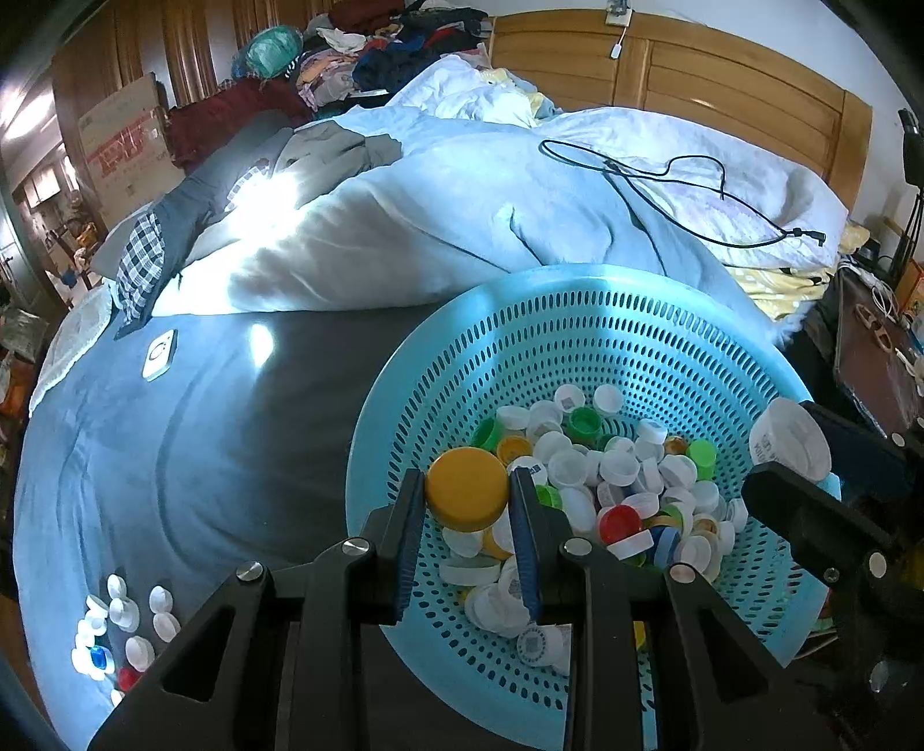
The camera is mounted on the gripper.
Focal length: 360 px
Considering only width, is the yellow cap at pixel (466, 491) narrow enough to pass between fingers opened to 6 centimetres? Answer in JSON.
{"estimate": true}

Assuming the yellow cap at pixel (466, 491) stays put, should the teal basket at pixel (524, 335) be carried down or up in the picture to reach it? Answer in JSON.
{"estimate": "down"}

Does the white cap at pixel (607, 397) have to shift right or left so it's in the horizontal middle of the photo? Answer in JSON.
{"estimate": "left"}

